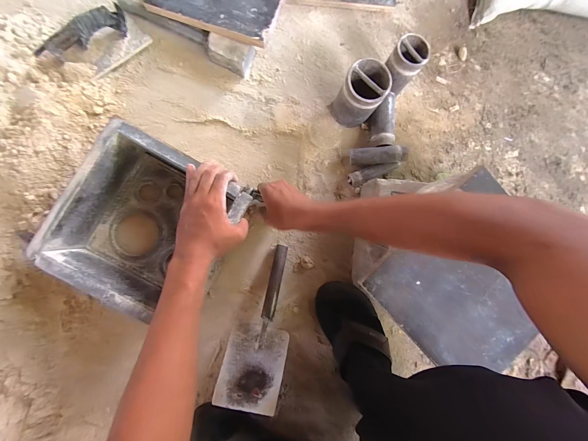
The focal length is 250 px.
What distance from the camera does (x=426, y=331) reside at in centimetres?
35.2

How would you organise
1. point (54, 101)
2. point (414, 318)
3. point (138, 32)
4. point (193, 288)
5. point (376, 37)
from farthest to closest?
point (376, 37) > point (138, 32) > point (54, 101) > point (414, 318) > point (193, 288)

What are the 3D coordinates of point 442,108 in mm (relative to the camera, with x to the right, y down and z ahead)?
(317, -240, 541)

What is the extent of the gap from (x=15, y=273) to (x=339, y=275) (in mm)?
576

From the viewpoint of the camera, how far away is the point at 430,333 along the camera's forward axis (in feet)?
1.154

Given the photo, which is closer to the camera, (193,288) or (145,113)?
(193,288)

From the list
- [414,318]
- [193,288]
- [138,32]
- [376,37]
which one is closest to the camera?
[193,288]

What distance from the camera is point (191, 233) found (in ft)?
1.110

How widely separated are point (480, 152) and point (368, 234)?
406 mm

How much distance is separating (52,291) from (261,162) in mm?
437

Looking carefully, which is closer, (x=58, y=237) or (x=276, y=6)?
(x=58, y=237)

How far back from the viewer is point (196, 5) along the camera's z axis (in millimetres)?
449

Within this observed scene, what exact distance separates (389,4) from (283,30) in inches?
9.20

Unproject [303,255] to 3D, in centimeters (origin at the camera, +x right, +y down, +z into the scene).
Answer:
(2.0, 6.9, 50.5)

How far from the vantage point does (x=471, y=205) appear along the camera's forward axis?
9.36 inches

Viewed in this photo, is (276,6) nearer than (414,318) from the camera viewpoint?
No

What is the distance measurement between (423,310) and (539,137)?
51.4cm

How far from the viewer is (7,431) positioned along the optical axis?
16.40 inches

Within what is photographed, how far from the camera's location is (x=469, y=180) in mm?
354

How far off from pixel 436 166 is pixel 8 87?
790 millimetres

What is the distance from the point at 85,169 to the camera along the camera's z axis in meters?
0.369

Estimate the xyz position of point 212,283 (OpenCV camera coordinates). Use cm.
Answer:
(-15.5, 12.0, 48.0)

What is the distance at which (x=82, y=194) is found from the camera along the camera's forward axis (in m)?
0.377
